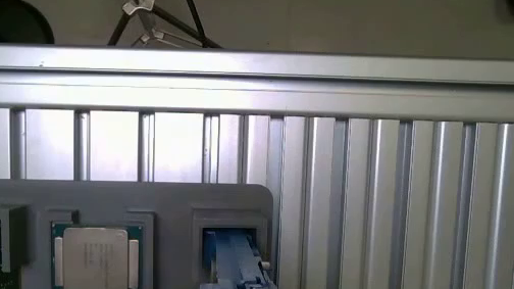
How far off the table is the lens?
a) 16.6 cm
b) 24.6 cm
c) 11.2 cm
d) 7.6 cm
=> b)
